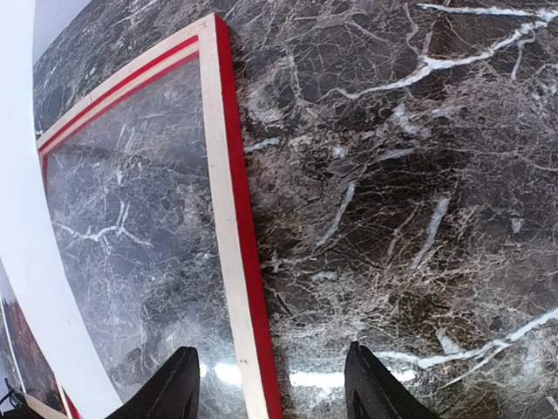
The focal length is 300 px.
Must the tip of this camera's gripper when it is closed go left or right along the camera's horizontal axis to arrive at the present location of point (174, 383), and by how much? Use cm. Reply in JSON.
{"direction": "left", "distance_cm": 2.7}

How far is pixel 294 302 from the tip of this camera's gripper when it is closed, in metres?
0.084

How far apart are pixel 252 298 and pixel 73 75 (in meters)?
0.378

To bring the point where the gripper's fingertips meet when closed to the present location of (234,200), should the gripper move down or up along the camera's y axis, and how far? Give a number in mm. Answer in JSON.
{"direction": "up", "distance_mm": 58}

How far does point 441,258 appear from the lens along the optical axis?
0.465 feet

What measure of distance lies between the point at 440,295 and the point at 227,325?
0.138 meters

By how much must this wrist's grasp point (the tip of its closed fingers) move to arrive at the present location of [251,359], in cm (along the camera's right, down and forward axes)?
(-1.2, 3.9, 7.3)

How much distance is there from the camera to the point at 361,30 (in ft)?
0.537

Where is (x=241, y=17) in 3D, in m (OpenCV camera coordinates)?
(-0.024, -0.152, 0.203)

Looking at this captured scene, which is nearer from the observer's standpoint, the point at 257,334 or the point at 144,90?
the point at 257,334

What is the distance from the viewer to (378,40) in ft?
0.522

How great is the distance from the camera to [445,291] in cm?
14.0

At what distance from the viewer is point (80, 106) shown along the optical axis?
266 millimetres

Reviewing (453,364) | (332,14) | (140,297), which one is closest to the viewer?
(453,364)

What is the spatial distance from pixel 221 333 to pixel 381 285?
115 millimetres

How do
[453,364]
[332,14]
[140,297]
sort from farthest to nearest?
[140,297] > [332,14] > [453,364]

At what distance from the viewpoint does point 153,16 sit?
0.250 meters

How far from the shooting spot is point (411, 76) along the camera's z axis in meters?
0.151

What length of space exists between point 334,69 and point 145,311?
23.7 centimetres

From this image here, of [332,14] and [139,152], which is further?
[139,152]

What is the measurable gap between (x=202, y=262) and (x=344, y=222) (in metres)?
0.103

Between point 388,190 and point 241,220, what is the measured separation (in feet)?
0.286

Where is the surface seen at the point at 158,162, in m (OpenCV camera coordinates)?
(-0.092, -0.038, 0.229)

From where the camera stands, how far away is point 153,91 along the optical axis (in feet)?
0.779

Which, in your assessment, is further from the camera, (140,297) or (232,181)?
(140,297)

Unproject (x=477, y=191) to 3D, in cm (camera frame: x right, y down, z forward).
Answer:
(11.1, -1.0, 13.5)

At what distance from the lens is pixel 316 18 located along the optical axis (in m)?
0.177
